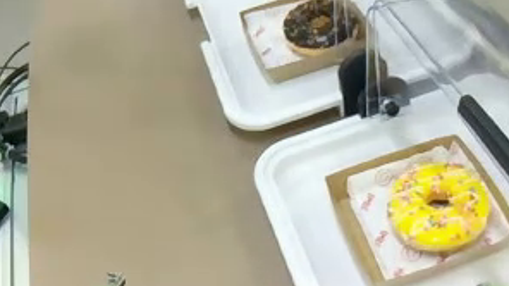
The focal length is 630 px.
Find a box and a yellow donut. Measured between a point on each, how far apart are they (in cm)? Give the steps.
Box: at (427, 262), depth ≈ 53.5 cm
Yellow donut: at (439, 209), depth ≈ 54.0 cm
Gap across the image ≈ 4.8 cm
Depth gap = 54.0 − 53.5 = 0.5 cm
Total distance = √(gap across the image² + depth gap²) = √(4.8² + 0.5²) = 4.8 cm
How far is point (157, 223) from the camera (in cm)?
63.1
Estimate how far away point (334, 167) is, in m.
0.628
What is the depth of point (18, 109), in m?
1.009
